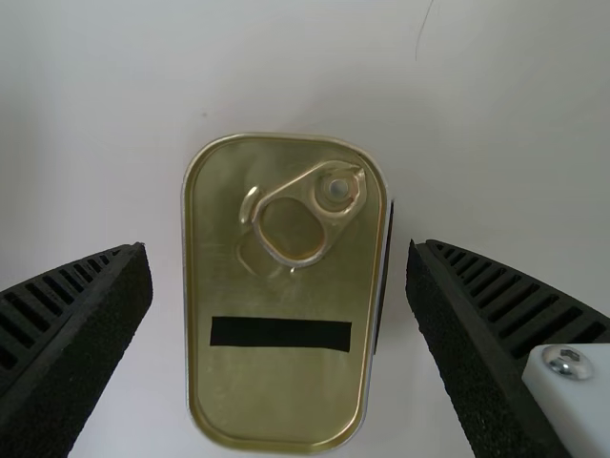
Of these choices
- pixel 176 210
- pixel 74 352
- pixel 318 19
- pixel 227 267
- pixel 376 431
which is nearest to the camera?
pixel 74 352

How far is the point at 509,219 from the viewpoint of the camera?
0.15 m

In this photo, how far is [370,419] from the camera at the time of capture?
0.573 feet

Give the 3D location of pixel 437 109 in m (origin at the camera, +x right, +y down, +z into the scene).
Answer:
(0.049, -0.044, 0.139)

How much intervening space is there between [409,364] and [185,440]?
0.375 ft

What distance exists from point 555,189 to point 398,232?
0.06m

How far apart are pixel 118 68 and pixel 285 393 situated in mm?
131

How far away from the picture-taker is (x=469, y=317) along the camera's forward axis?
0.08m

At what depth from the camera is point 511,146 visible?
14.1cm

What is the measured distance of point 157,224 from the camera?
155 mm

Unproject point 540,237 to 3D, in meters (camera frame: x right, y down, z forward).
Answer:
(0.094, 0.003, 0.149)

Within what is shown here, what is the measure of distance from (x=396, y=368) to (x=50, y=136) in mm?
174

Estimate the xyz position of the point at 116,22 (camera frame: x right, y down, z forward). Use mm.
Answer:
(-69, -75, 136)

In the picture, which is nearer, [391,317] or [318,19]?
[318,19]

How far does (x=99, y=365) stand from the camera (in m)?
0.08

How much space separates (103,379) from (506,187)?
0.15 metres

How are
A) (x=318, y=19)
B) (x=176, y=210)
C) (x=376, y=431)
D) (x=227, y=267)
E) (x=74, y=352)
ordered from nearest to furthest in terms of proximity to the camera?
(x=74, y=352) < (x=227, y=267) < (x=318, y=19) < (x=176, y=210) < (x=376, y=431)

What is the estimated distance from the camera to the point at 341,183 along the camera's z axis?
10.4 cm

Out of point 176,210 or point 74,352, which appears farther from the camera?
point 176,210

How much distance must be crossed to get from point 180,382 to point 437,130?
156mm

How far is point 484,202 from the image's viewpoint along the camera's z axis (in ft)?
0.48

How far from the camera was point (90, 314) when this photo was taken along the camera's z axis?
3.15 inches

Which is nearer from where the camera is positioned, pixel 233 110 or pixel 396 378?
pixel 233 110
